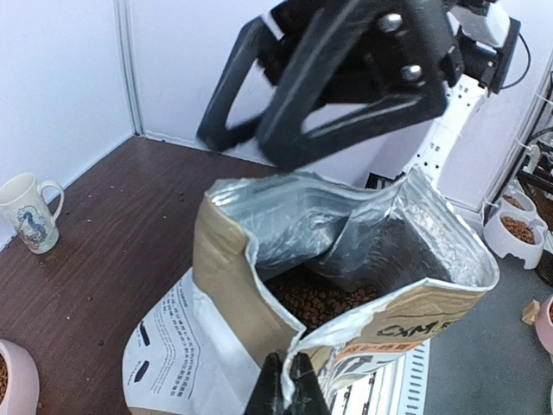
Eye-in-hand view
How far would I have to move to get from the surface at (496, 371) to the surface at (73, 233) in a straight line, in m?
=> 0.811 m.
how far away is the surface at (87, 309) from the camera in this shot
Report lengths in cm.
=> 37.6 cm.
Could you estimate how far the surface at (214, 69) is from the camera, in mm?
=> 634 mm.
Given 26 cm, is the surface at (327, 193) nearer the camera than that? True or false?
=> True.
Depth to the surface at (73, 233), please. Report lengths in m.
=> 0.484 m.
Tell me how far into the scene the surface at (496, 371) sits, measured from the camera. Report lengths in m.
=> 0.337 m.
